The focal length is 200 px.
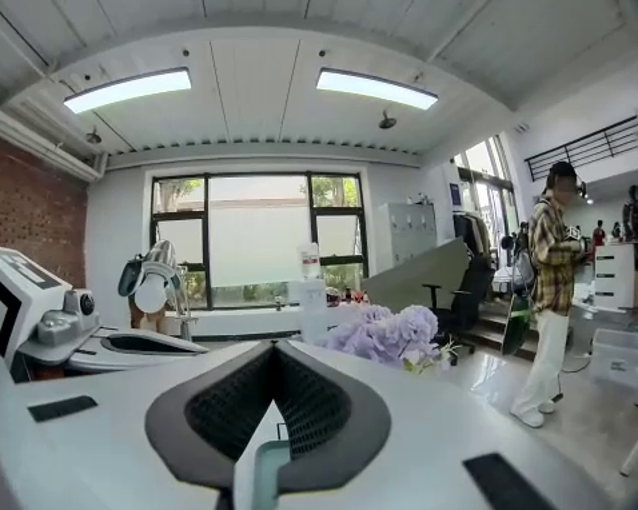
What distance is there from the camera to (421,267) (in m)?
2.614

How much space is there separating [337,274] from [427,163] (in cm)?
253.1

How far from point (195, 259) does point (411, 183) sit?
12.550 feet

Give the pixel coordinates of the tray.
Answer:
(263, 478)

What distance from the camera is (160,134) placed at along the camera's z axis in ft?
6.086

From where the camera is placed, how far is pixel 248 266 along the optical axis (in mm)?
2880

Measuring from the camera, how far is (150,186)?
7.605ft

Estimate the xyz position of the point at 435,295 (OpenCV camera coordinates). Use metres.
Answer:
(1.413, 0.487, 2.325)

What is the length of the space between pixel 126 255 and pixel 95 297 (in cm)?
89.9

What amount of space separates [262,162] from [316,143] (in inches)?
34.67

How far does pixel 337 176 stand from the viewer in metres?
3.306

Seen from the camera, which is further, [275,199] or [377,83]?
[275,199]

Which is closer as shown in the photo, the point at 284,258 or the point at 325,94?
the point at 325,94

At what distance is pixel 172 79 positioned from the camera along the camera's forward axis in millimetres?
912

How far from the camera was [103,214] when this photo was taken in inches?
76.36

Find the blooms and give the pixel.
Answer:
[385, 334]

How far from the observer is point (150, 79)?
823 mm

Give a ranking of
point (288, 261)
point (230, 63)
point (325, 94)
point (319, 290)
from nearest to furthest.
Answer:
point (230, 63) → point (325, 94) → point (319, 290) → point (288, 261)

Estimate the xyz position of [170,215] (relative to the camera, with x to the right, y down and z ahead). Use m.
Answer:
(-2.249, -0.603, 2.517)
